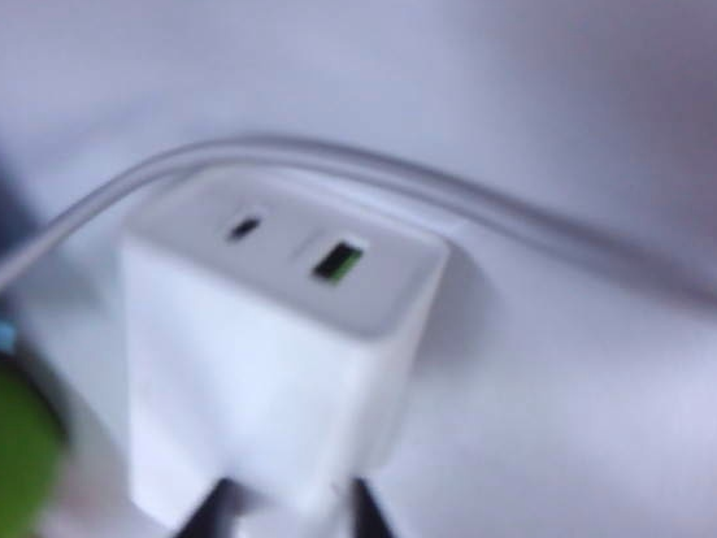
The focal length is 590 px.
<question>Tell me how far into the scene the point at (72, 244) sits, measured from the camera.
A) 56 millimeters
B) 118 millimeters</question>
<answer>B) 118 millimeters</answer>
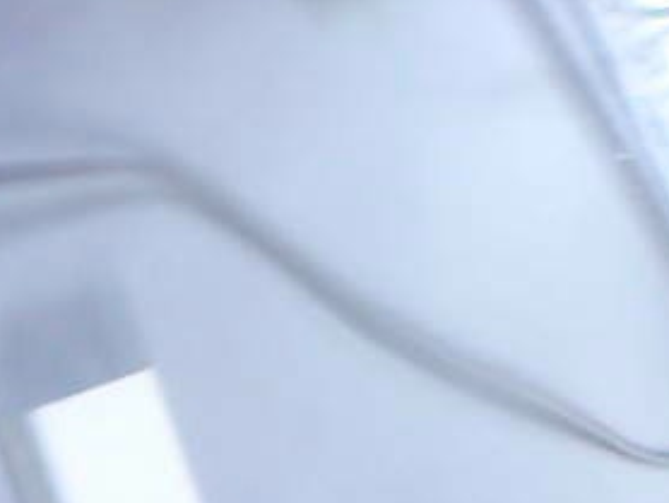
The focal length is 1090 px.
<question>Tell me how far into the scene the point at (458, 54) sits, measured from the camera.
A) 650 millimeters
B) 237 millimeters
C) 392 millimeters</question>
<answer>C) 392 millimeters</answer>
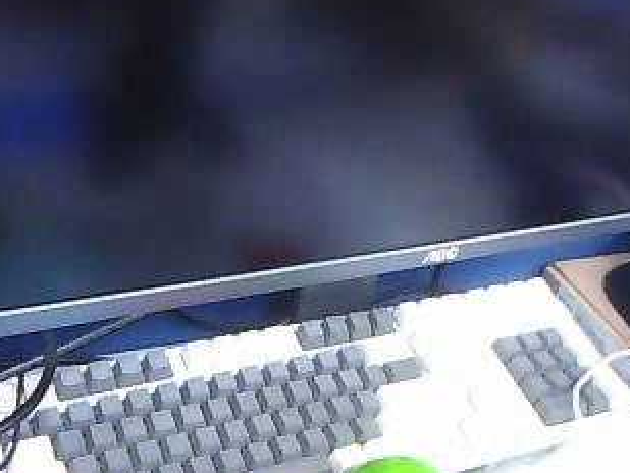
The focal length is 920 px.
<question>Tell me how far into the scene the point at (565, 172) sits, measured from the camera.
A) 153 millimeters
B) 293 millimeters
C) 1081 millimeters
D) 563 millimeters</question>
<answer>D) 563 millimeters</answer>
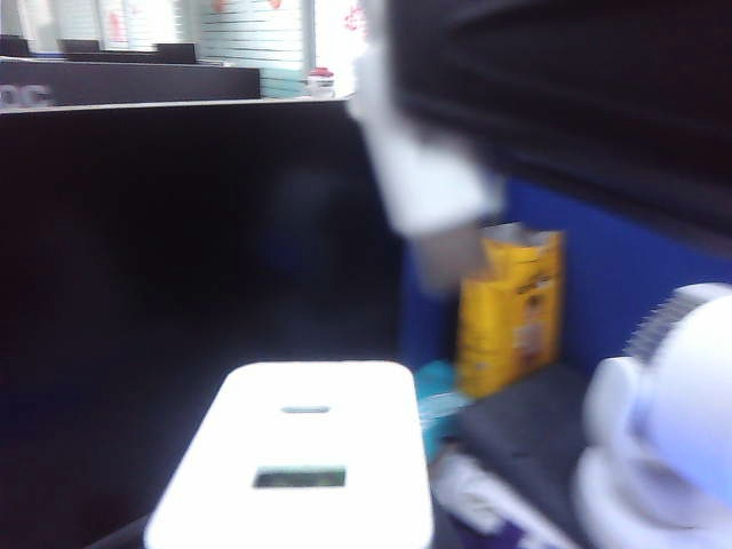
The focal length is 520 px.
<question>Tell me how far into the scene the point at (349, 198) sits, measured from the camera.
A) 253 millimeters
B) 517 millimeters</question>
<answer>B) 517 millimeters</answer>
